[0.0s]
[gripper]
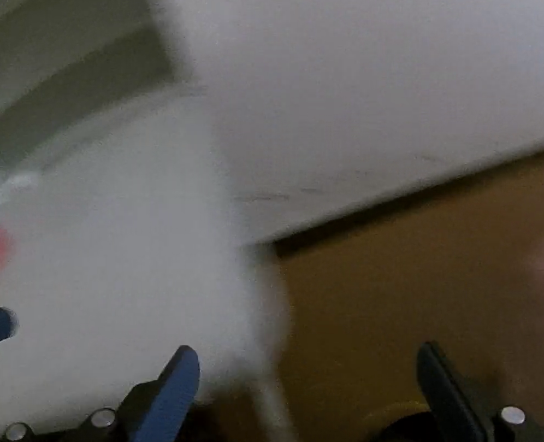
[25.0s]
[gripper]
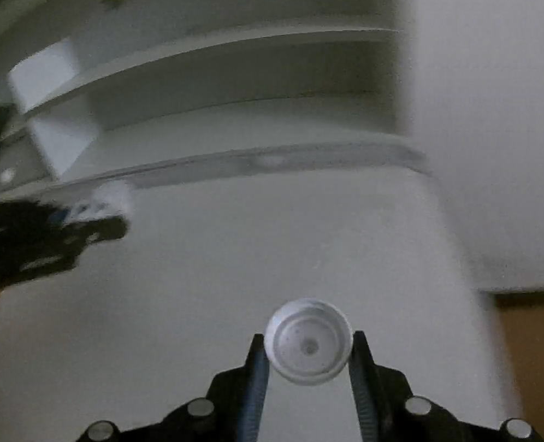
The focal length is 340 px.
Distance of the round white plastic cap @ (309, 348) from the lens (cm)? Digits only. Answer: 10.3
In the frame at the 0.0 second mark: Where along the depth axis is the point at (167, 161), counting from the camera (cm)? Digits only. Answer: 31.1
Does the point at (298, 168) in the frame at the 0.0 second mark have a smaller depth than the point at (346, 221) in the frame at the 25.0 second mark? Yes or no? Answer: no
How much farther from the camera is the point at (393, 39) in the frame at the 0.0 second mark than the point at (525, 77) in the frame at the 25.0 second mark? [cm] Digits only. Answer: 29.1
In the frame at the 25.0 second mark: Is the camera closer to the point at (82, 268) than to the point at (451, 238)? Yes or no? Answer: no
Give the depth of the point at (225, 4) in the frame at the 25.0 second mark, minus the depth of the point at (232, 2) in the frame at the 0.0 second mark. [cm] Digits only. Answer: -10.9
